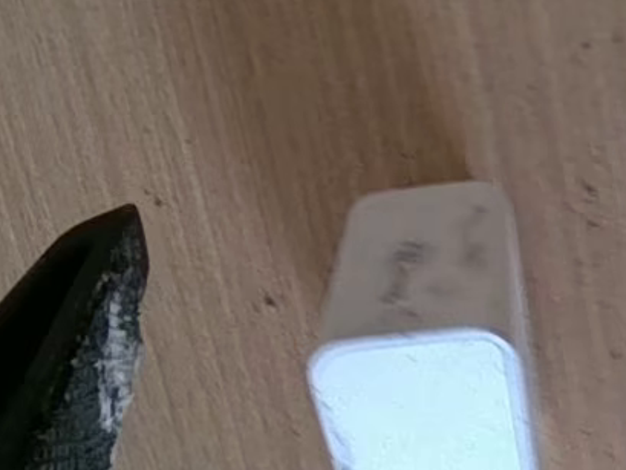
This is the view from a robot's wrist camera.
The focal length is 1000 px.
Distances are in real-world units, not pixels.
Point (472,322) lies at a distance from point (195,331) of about 8.0 centimetres.
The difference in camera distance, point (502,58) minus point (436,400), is 4.5 centimetres.
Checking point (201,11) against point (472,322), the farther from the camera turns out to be point (201,11).
